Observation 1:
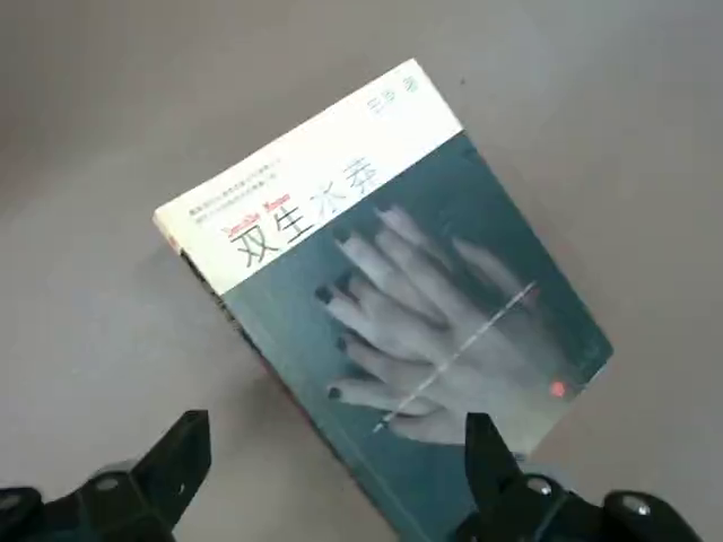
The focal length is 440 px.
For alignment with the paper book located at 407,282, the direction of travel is right.
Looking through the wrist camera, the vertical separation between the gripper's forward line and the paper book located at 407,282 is 3.8 cm up.
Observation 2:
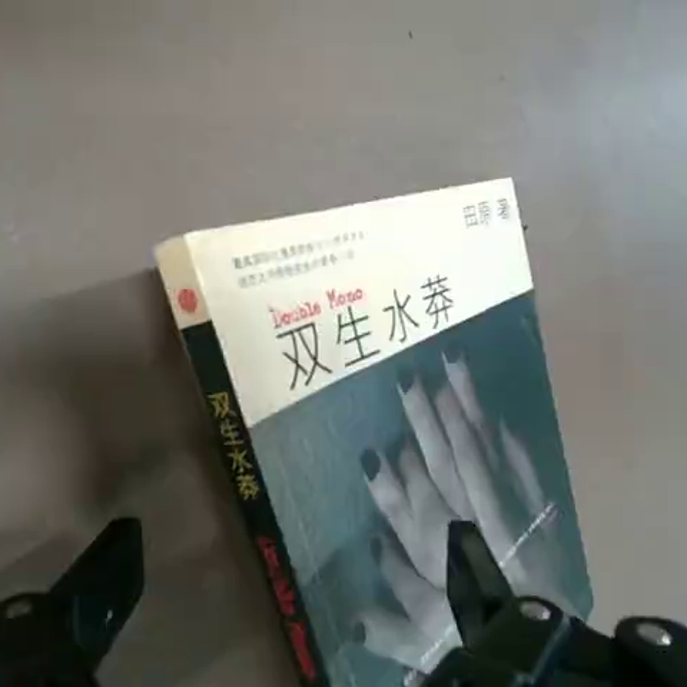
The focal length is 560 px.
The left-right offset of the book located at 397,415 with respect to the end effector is 3.0 cm to the right.
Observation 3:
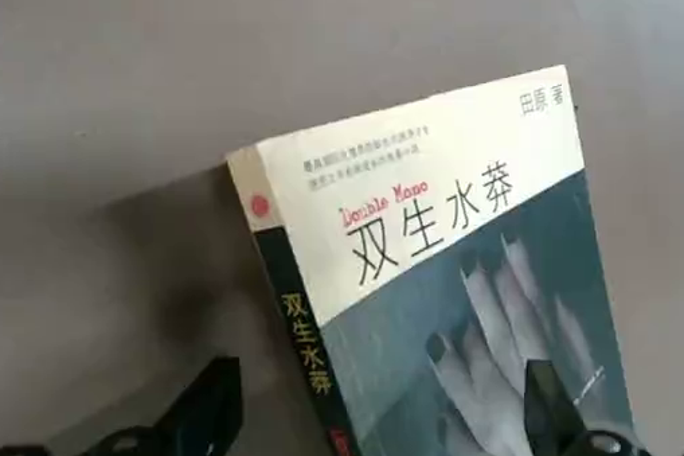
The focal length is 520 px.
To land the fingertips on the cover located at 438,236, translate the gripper 1.6 cm to the right, 3.6 cm up and 2.3 cm forward.
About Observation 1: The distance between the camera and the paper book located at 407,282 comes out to 23.2 cm.
